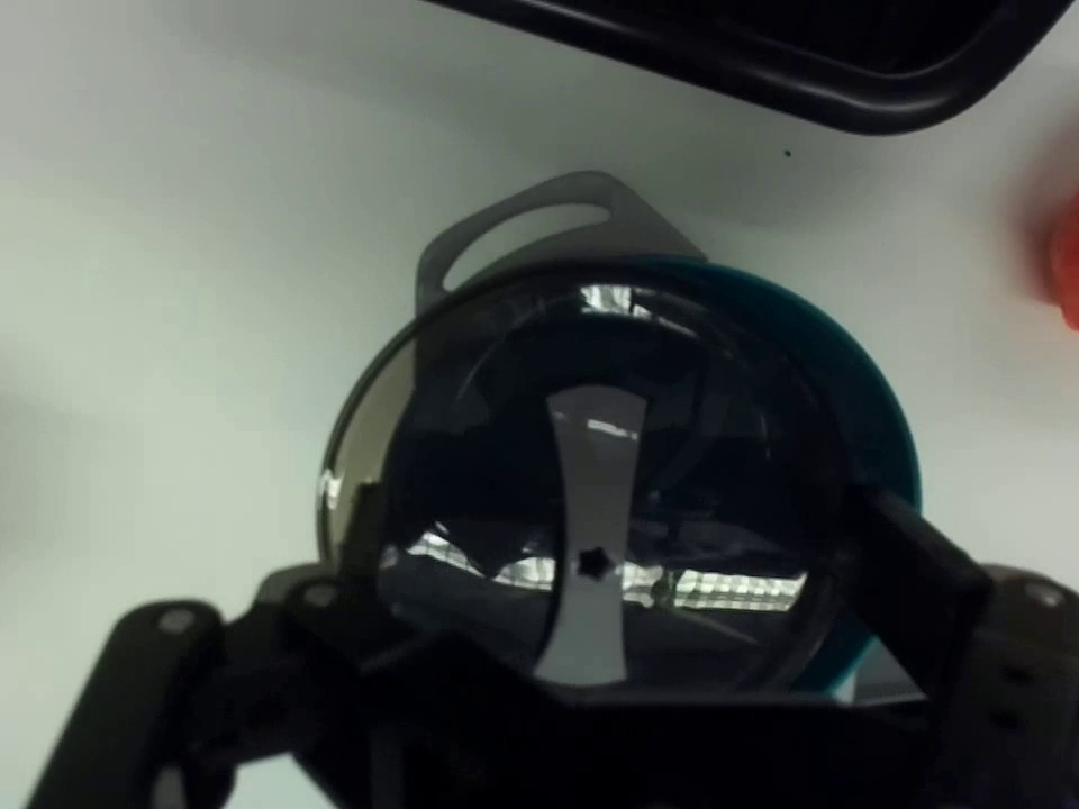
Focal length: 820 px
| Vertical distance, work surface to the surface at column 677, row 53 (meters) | 0.028 |
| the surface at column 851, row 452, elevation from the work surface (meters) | 0.076 |
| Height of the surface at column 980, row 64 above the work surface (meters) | 0.025 |
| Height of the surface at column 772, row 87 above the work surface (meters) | 0.028 |
